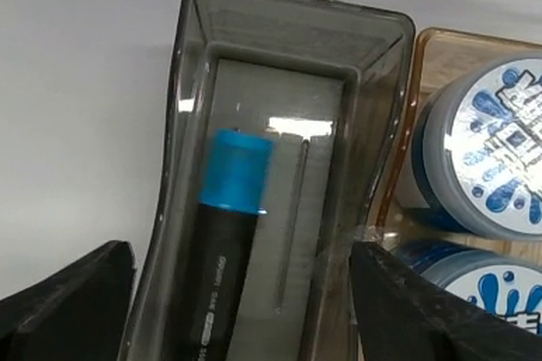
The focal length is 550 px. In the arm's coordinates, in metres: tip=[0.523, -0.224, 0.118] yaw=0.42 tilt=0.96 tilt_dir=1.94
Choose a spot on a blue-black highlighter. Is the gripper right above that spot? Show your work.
Blue-black highlighter: pixel (229, 205)
Where the gripper would land: (234, 244)
Error right in the picture: about -0.002 m
Error up in the picture: about 0.015 m
Picture right, in the arm's axes = (cos(yaw), sin(yaw)) = (cos(0.42), sin(0.42)) = (0.913, 0.408)
Picture up, in the arm's axes = (-sin(yaw), cos(yaw)) = (-0.408, 0.913)
Move = error right * picture right + error up * picture up = -0.002 * (0.913, 0.408) + 0.015 * (-0.408, 0.913) = (-0.008, 0.013) m
Goal = tip + move = (0.523, -0.224) + (-0.008, 0.013) = (0.515, -0.211) m
Distance to move = sqrt((-0.008)^2 + 0.013^2) = 0.015 m
Lined up (within 0.02 m)? 0.015 < 0.02, so yes
